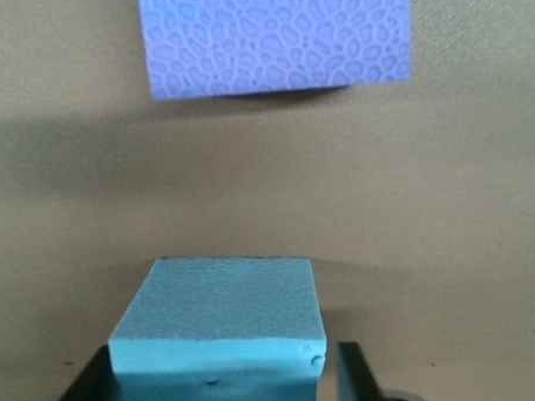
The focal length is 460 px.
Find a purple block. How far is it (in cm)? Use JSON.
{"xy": [271, 5], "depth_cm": 9.9}
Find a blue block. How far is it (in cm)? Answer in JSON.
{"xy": [217, 367], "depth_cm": 12.1}
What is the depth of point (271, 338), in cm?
11.9
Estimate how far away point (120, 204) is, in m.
0.17
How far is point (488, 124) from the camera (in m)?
0.16
